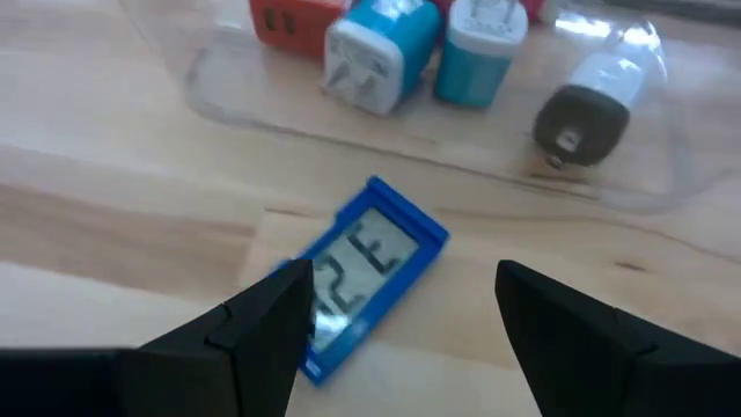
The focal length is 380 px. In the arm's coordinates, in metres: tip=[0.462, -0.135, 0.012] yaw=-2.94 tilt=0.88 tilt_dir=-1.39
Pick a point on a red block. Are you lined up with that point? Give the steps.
Red block: at (299, 21)
Spot straight below the gripper: (404, 286)
Error right in the picture: about -0.044 m
Error up in the picture: about 0.115 m
Picture right, in the arm's axes = (cos(yaw), sin(yaw)) = (cos(-2.94), sin(-2.94)) = (-0.980, -0.200)
Picture up, in the arm's axes = (-sin(yaw), cos(yaw)) = (0.200, -0.980)
Move = error right * picture right + error up * picture up = -0.044 * (-0.980, -0.200) + 0.115 * (0.200, -0.980) = (0.066, -0.104) m
Goal = tip + move = (0.462, -0.135) + (0.066, -0.104) = (0.528, -0.239) m
Distance to move = sqrt(0.066^2 + (-0.104)^2) = 0.123 m
Lined up (within 0.02 m)? 0.123 >= 0.02, so no
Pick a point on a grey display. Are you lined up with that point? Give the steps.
Grey display: at (369, 269)
Spot straight below the gripper: (404, 286)
Error right in the picture: about -0.011 m
Error up in the picture: about 0.005 m
Picture right, in the arm's axes = (cos(yaw), sin(yaw)) = (cos(-2.94), sin(-2.94)) = (-0.980, -0.200)
Picture up, in the arm's axes = (-sin(yaw), cos(yaw)) = (0.200, -0.980)
Move = error right * picture right + error up * picture up = -0.011 * (-0.980, -0.200) + 0.005 * (0.200, -0.980) = (0.012, -0.003) m
Goal = tip + move = (0.462, -0.135) + (0.012, -0.003) = (0.474, -0.138) m
Distance to move = sqrt(0.012^2 + (-0.003)^2) = 0.012 m
Lined up (within 0.02 m)? 0.012 < 0.02, so yes
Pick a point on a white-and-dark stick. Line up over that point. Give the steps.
White-and-dark stick: at (585, 104)
Spot straight below the gripper: (404, 286)
Error right in the picture: about 0.066 m
Error up in the picture: about 0.062 m
Picture right, in the arm's axes = (cos(yaw), sin(yaw)) = (cos(-2.94), sin(-2.94)) = (-0.980, -0.200)
Picture up, in the arm's axes = (-sin(yaw), cos(yaw)) = (0.200, -0.980)
Move = error right * picture right + error up * picture up = 0.066 * (-0.980, -0.200) + 0.062 * (0.200, -0.980) = (-0.052, -0.074) m
Goal = tip + move = (0.462, -0.135) + (-0.052, -0.074) = (0.410, -0.209) m
Distance to move = sqrt((-0.052)^2 + (-0.074)^2) = 0.090 m
Lined up before the move (within 0.02 m)? 0.090 >= 0.02, so no
